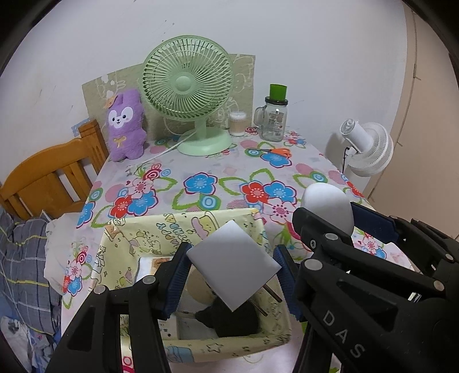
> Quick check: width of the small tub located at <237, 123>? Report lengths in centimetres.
approximately 6.1 centimetres
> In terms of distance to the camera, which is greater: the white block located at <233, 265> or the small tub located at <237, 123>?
the small tub
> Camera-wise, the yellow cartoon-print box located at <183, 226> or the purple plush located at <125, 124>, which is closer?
the yellow cartoon-print box
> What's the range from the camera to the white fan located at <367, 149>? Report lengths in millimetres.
approximately 597 millimetres
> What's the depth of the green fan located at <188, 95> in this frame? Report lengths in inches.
approximately 12.6 inches
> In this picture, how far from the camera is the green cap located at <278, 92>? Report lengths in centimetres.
approximately 43.3 centimetres
